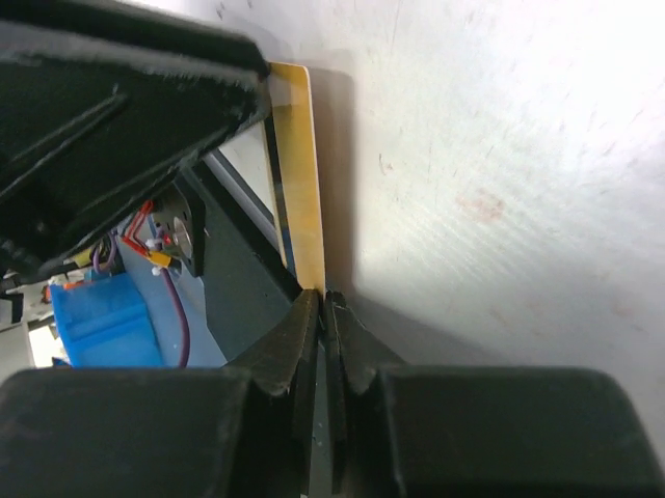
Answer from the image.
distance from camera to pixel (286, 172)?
145 millimeters.

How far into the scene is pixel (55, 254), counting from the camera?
The depth is 119 millimeters.

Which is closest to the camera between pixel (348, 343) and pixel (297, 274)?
Pixel (348, 343), it seems.

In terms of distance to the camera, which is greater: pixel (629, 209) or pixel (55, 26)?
Pixel (55, 26) sits farther back.

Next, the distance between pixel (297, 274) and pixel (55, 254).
About 83 millimeters, straight-line.

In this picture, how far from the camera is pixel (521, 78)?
Depth: 75 millimeters.

